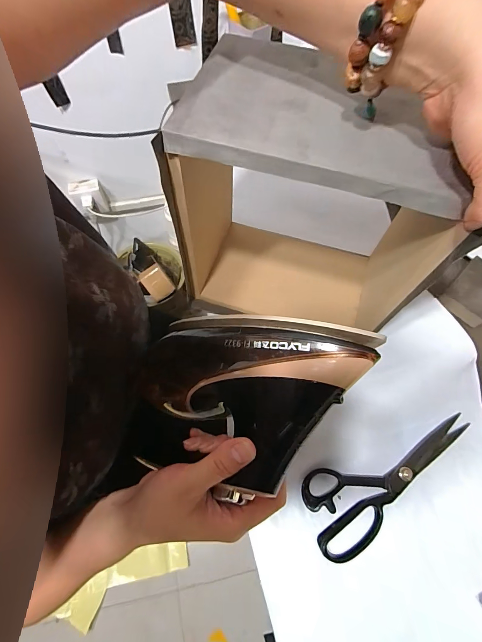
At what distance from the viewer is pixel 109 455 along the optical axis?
303mm

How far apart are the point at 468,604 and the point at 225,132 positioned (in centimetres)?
54.3

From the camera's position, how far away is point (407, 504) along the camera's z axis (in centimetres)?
37.3

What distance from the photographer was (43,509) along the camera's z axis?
19.4cm

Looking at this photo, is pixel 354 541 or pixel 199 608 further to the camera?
pixel 199 608

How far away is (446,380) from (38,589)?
510mm

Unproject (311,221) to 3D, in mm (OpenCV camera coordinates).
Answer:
(122, -171, 573)

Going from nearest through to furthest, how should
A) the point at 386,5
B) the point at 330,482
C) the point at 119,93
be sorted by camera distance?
the point at 386,5 < the point at 330,482 < the point at 119,93

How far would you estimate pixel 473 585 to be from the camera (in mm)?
341

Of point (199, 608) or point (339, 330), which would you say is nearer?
point (339, 330)

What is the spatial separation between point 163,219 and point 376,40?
93.0 cm

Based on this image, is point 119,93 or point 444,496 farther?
point 119,93

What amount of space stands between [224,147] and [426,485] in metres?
0.44

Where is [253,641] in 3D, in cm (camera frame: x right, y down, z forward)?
(3.6, 93.7, 83.4)

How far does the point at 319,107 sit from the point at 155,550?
3.822ft

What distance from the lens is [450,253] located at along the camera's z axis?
0.28 metres

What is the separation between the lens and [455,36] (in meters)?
0.20

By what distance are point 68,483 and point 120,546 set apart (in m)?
0.07

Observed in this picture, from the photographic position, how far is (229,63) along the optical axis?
0.31m

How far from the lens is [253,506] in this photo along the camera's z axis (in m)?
0.22

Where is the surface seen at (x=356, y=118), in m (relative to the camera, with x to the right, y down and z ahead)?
(0.095, -0.166, 0.279)

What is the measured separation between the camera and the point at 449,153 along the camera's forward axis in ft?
0.85

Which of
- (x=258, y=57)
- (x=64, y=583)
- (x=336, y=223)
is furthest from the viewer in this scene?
(x=336, y=223)
